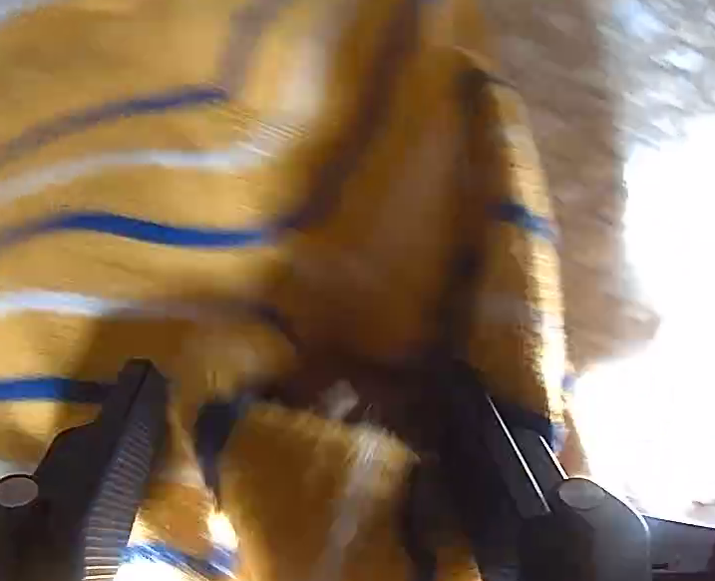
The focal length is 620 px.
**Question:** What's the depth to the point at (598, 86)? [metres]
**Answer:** around 0.193 metres

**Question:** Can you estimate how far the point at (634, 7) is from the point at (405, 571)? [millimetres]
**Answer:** around 206 millimetres

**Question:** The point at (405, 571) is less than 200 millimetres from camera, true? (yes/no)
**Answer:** yes

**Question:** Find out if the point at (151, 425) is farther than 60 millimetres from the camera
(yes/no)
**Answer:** yes

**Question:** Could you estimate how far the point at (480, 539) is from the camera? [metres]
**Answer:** around 0.085 metres

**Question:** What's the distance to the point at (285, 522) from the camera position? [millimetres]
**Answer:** around 101 millimetres

